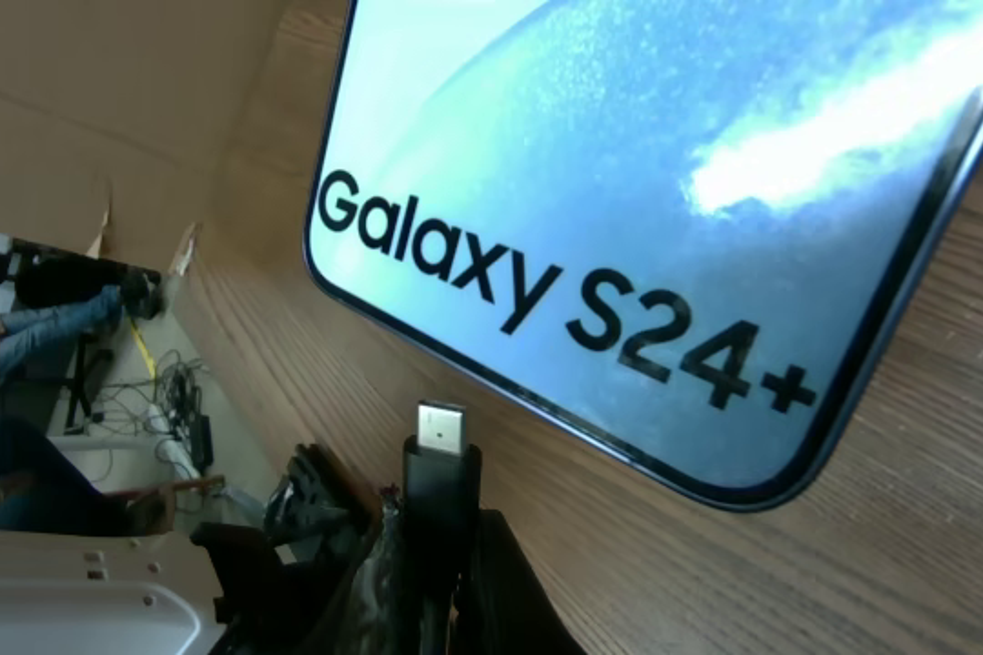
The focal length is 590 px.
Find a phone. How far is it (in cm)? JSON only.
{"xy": [638, 188], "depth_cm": 6.0}
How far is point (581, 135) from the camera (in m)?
0.063
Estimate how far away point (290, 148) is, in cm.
65.9
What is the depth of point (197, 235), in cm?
78.8
